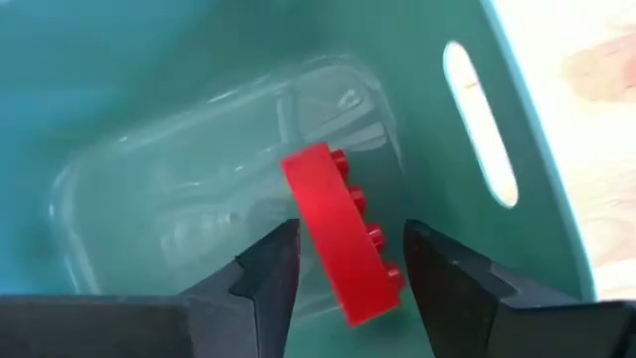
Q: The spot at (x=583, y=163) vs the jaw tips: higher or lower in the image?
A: Higher
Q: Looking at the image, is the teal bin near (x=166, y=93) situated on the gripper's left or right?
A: Left
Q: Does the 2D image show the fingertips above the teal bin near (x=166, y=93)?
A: No
